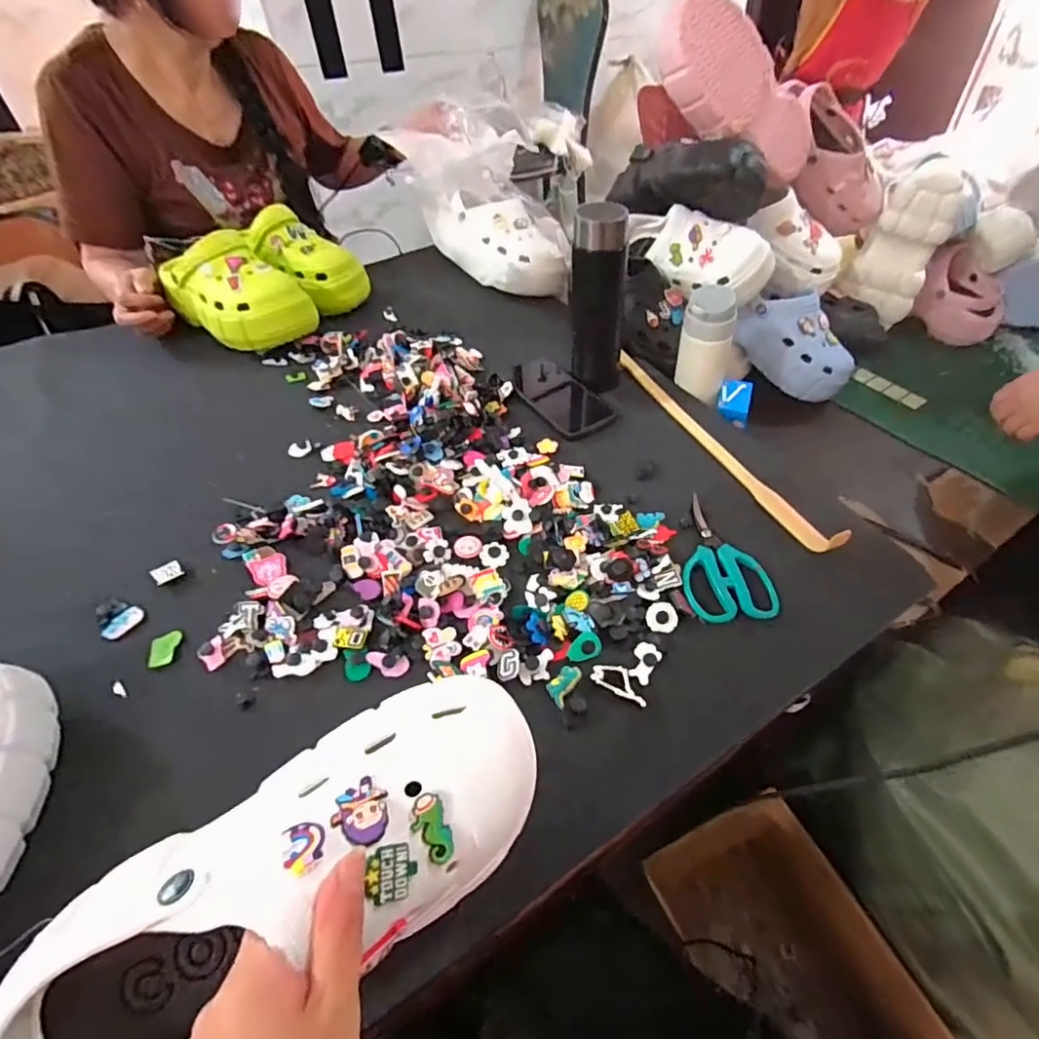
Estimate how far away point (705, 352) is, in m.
0.684
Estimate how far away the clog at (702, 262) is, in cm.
79.9
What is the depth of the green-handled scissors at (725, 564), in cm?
53.8
